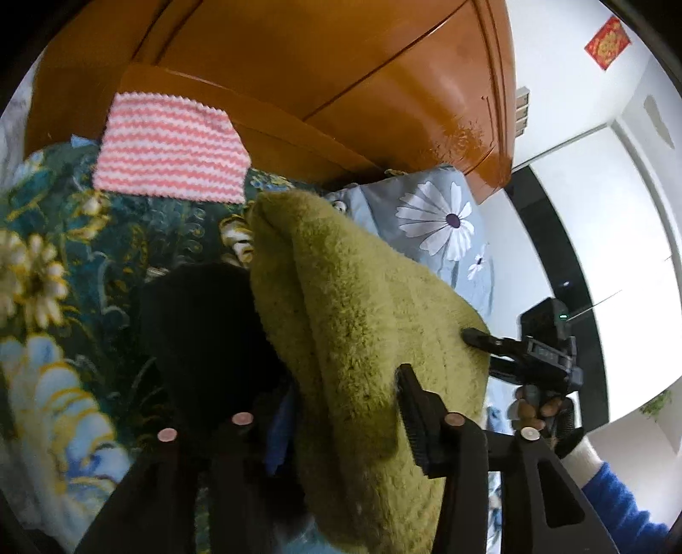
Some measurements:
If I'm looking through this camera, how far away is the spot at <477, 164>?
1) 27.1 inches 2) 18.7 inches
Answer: 1
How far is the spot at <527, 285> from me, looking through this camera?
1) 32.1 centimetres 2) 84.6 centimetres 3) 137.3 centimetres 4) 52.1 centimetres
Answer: 3
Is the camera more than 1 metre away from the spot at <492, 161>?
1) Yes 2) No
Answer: 2
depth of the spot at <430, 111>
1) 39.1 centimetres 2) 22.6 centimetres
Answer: 1
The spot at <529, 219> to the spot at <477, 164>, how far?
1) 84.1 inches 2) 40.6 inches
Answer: 2
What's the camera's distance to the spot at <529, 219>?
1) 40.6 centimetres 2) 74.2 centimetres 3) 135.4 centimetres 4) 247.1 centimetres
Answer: 3
